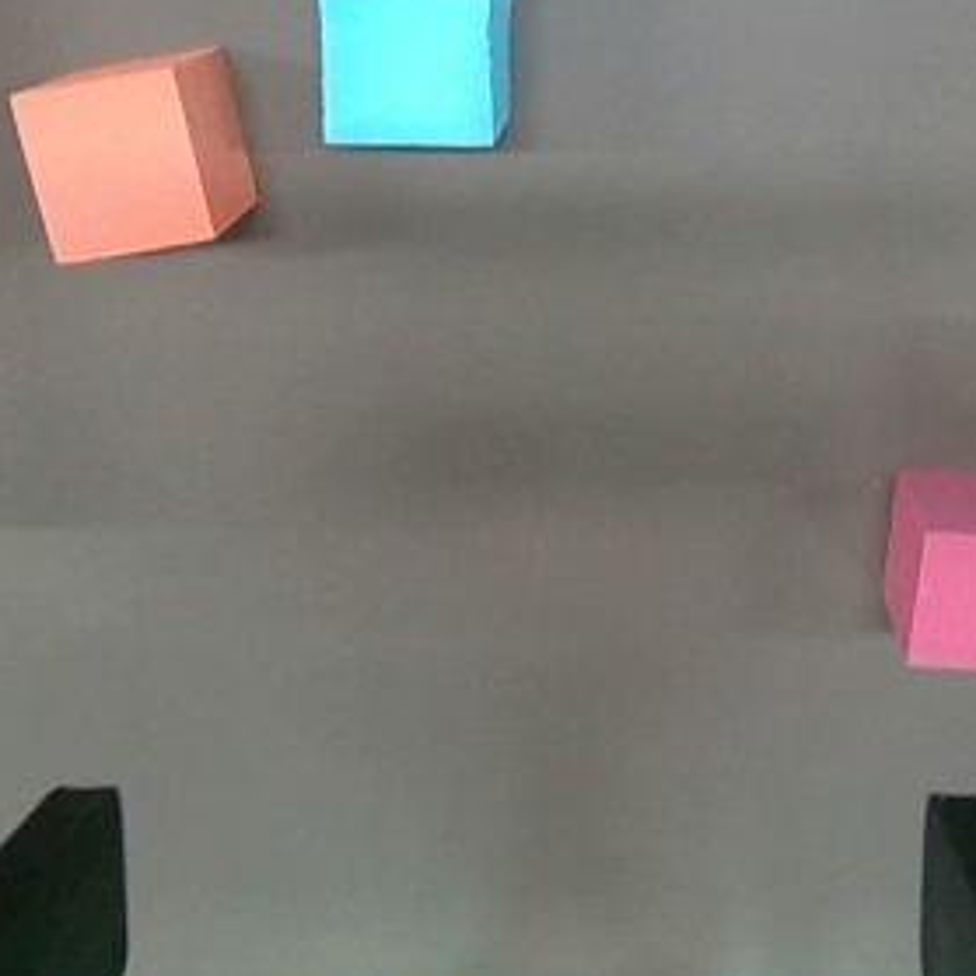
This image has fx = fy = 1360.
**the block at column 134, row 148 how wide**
About 0.08 m

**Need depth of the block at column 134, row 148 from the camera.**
About 0.47 m

